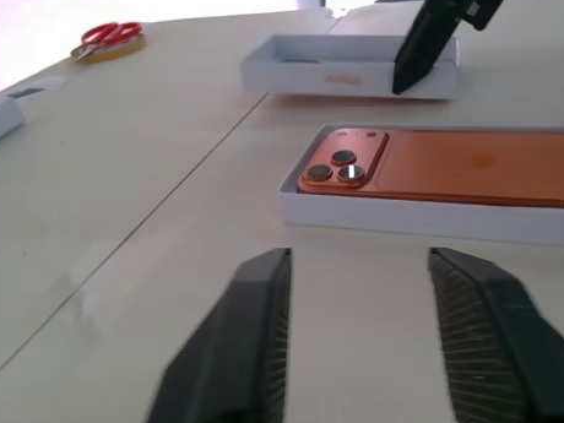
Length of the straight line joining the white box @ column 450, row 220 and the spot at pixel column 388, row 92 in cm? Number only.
16.9

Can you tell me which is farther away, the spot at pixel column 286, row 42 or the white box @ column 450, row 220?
spot at pixel column 286, row 42

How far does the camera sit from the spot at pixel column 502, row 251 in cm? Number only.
23.3

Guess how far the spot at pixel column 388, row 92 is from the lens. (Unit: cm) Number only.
38.1

